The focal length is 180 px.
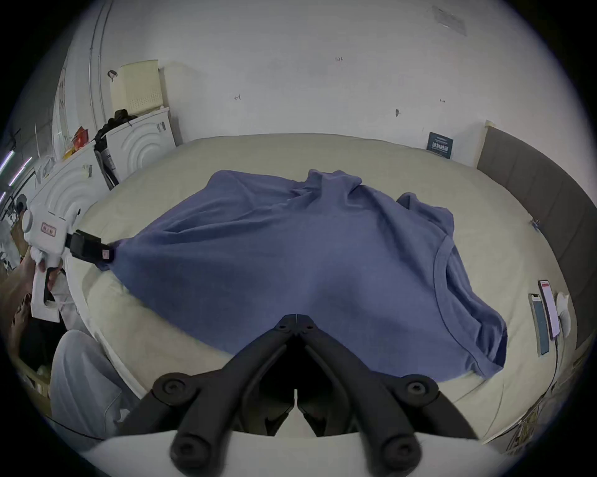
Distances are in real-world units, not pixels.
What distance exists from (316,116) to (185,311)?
3.560ft

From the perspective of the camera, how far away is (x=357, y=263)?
21.5 cm

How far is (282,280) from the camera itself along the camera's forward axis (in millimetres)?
204

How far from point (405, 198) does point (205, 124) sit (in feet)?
4.623

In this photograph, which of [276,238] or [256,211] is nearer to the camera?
[276,238]

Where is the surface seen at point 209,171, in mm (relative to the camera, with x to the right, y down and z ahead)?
(-279, -211, 481)

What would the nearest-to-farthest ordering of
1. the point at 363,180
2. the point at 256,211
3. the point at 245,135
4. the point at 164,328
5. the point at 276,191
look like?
1. the point at 164,328
2. the point at 256,211
3. the point at 276,191
4. the point at 363,180
5. the point at 245,135

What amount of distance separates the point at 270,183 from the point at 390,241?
0.256m

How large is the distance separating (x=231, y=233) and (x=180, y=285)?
0.107 metres

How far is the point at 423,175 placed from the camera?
17.32 inches

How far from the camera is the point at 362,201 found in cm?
28.7

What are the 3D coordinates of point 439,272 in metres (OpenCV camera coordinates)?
(0.186, 0.044, 0.183)

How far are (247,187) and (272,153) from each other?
294mm

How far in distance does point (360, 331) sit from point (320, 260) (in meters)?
0.099

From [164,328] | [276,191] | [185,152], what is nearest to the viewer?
[164,328]

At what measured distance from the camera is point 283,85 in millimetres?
767

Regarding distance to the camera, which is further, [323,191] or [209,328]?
[323,191]

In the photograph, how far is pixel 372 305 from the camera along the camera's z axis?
178 mm

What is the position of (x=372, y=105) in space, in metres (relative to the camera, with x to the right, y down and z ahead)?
(0.409, -0.734, 0.735)

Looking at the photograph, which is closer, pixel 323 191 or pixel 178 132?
pixel 323 191

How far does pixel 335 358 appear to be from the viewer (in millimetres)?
62

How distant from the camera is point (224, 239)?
246 mm

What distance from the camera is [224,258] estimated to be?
22.2 cm
